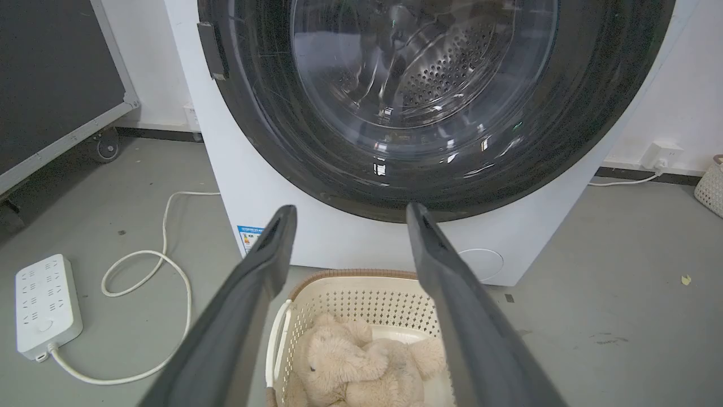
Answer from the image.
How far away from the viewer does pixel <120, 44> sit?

88.6 cm

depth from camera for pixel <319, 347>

39.8 cm

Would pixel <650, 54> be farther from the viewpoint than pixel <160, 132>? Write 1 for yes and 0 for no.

0

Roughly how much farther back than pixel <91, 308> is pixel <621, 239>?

20.9 cm

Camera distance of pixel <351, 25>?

34.8 cm

